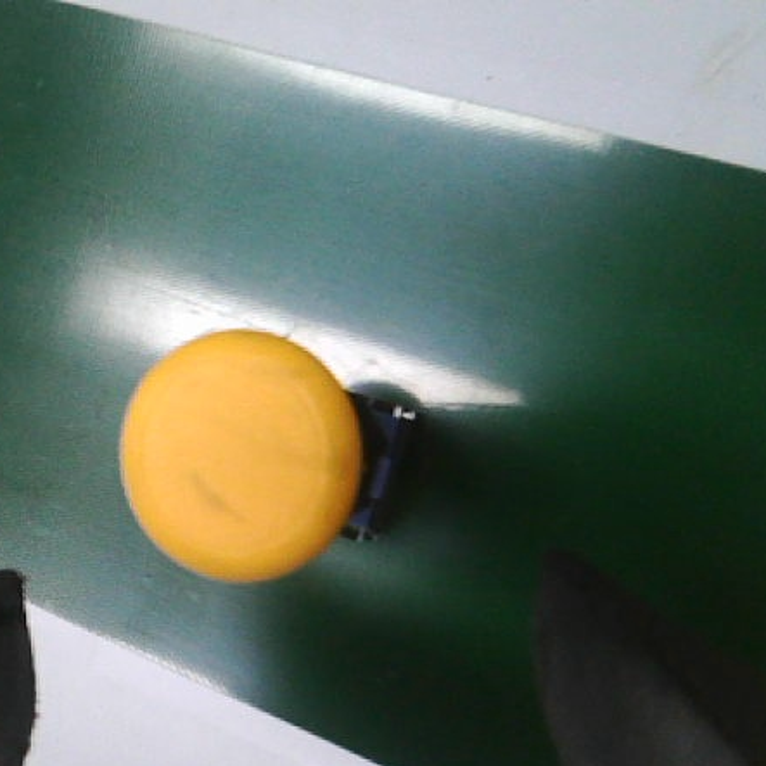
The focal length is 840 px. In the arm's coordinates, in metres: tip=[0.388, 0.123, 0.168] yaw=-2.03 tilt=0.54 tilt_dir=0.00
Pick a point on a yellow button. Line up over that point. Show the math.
Yellow button: pixel (239, 450)
Where the gripper would land: (378, 575)
Gap right in the picture ≈ -0.008 m
Gap up in the picture ≈ 0.025 m
Picture right, in the arm's axes = (cos(yaw), sin(yaw)) = (cos(-2.03), sin(-2.03)) = (-0.443, -0.896)
Picture up, in the arm's axes = (-sin(yaw), cos(yaw)) = (0.896, -0.443)
Move = gap right × picture right + gap up × picture up = -0.008 × (-0.443, -0.896) + 0.025 × (0.896, -0.443) = (0.026, -0.004) m
Target = tip + move = (0.388, 0.123) + (0.026, -0.004) = (0.414, 0.119) m
Distance to move = √(0.026² + (-0.004)²) = 0.026 m
Lined up already (within 0.02 m)? 0.026 ≥ 0.02, so no
